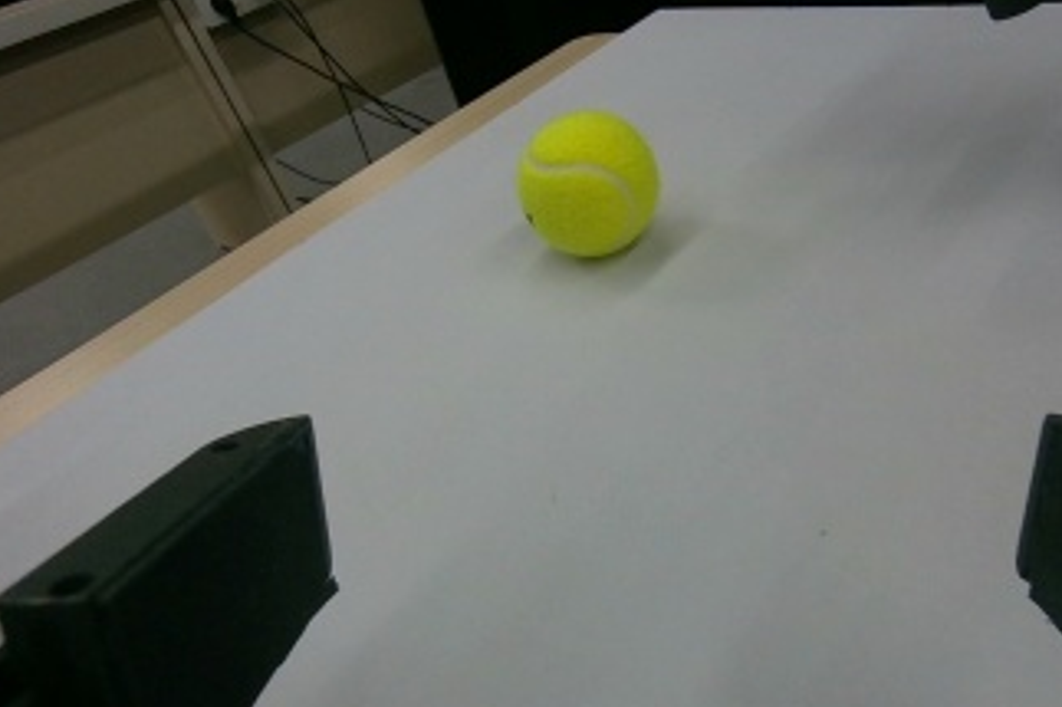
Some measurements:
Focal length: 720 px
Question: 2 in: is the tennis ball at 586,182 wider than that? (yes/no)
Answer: Yes

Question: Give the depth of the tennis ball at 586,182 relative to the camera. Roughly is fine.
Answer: 12 in

